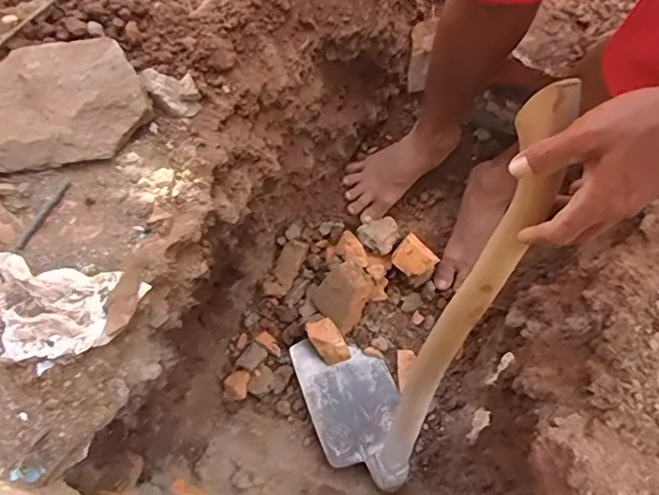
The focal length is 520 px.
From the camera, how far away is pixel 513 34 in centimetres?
73.5

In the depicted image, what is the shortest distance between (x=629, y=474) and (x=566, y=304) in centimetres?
25.9

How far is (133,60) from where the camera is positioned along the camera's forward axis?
0.656 meters

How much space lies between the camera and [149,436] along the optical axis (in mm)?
758

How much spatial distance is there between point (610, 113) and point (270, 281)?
2.347ft

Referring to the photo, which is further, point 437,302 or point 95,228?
point 437,302

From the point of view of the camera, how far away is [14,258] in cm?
55.3

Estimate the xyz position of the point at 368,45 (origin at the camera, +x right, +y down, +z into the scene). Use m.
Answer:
(0.062, -0.323, 0.834)

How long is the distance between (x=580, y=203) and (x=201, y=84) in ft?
1.611

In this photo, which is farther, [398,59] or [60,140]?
[398,59]

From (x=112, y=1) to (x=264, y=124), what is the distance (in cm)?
26.4

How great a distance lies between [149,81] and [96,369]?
360 mm

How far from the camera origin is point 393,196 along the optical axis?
98.5 cm

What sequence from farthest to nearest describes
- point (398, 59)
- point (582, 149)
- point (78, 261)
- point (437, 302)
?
1. point (437, 302)
2. point (398, 59)
3. point (78, 261)
4. point (582, 149)

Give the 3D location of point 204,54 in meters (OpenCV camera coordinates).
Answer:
(-0.169, -0.258, 0.686)

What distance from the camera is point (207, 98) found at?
2.266 ft

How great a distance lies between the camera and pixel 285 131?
84.2 centimetres

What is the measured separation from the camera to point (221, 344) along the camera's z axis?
94.5cm

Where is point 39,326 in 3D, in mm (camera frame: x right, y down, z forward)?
(-306, 83, 527)

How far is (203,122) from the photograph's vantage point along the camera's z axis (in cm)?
68.2

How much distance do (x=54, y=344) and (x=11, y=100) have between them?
0.965 ft

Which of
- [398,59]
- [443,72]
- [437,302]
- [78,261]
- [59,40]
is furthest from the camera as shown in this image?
[437,302]

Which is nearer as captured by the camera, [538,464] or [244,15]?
[538,464]
